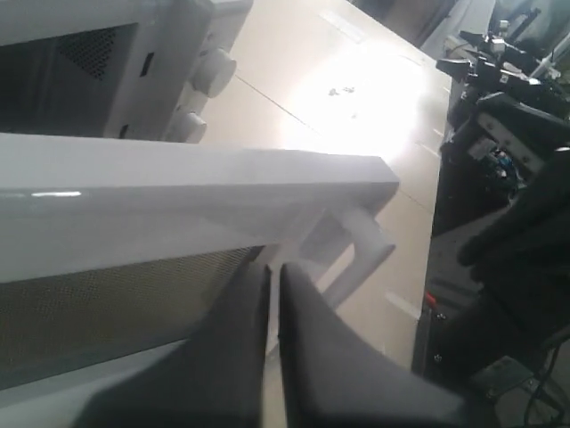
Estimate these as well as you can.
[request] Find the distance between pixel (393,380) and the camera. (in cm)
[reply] 6.4
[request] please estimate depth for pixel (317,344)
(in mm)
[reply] 76
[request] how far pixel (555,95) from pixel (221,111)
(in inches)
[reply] 36.0
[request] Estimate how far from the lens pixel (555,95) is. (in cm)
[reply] 115.0
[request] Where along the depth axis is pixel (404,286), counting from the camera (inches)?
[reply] 24.5
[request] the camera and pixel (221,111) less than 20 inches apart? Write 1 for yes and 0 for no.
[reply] 0
